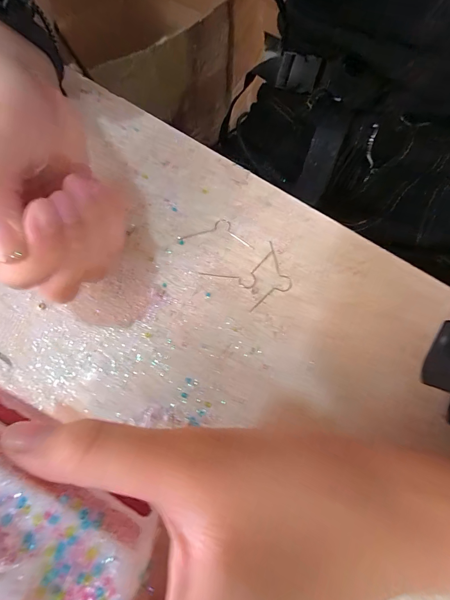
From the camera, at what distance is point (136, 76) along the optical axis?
1.196 ft

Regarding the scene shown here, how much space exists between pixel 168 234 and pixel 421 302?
0.144 meters

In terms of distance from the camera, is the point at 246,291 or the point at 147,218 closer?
the point at 246,291

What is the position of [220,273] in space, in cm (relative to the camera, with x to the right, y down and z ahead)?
(-0.3, -1.5, 17.9)

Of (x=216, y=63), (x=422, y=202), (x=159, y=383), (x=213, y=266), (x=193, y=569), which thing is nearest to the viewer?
(x=193, y=569)

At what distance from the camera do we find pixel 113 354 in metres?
0.164

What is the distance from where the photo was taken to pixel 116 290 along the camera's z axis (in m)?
0.179

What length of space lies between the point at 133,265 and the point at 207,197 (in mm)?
64

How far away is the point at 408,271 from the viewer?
0.164m

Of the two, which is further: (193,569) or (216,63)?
(216,63)

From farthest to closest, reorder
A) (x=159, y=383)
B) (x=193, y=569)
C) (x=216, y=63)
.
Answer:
(x=216, y=63) → (x=159, y=383) → (x=193, y=569)

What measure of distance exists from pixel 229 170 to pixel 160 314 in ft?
0.353

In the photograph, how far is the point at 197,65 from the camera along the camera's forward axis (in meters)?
0.410

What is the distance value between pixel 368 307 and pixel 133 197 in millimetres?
157

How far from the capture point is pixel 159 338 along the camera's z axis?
0.545ft

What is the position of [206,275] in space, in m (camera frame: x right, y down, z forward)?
(-0.011, -0.014, 0.179)

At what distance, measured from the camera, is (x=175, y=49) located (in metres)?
0.372

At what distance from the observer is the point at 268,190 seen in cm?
19.9

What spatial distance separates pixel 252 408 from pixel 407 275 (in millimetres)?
106

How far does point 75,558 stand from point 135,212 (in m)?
0.170

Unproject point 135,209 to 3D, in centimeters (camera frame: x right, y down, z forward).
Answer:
(-5.7, -5.7, 19.8)

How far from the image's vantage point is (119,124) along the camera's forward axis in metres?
0.231

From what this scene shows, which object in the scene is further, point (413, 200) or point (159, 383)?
point (413, 200)
